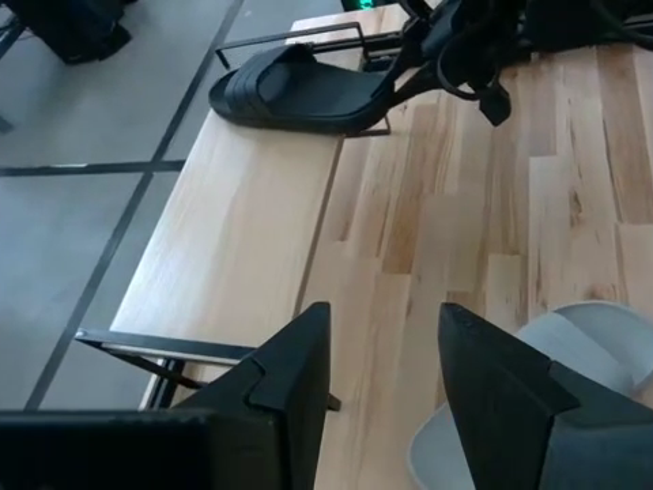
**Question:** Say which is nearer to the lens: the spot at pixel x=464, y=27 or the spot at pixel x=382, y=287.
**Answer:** spot at pixel x=464, y=27

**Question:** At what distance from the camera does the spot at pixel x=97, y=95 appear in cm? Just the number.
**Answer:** 292.9

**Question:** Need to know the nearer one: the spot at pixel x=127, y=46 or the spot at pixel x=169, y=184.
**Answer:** spot at pixel x=169, y=184

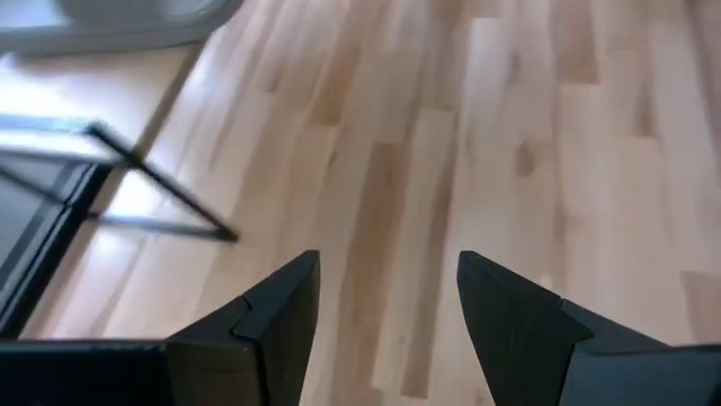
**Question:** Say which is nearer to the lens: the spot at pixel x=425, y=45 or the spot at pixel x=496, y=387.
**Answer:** spot at pixel x=496, y=387

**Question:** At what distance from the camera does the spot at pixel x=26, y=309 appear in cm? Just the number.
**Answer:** 37.0

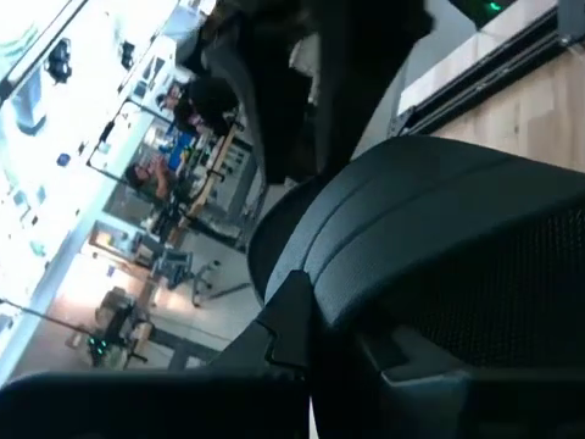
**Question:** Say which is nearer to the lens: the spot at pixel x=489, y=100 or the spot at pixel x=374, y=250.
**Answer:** spot at pixel x=374, y=250

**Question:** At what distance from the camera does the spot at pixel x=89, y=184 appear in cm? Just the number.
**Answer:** 360.9

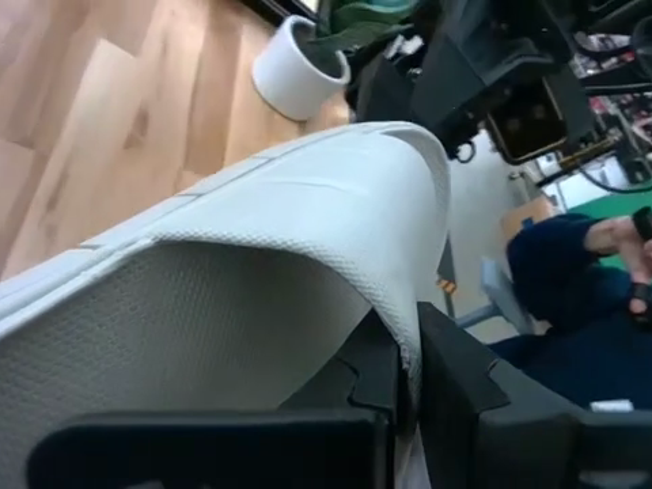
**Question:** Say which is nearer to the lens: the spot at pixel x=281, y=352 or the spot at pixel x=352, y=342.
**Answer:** spot at pixel x=352, y=342

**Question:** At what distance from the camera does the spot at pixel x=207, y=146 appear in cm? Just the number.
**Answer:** 44.5

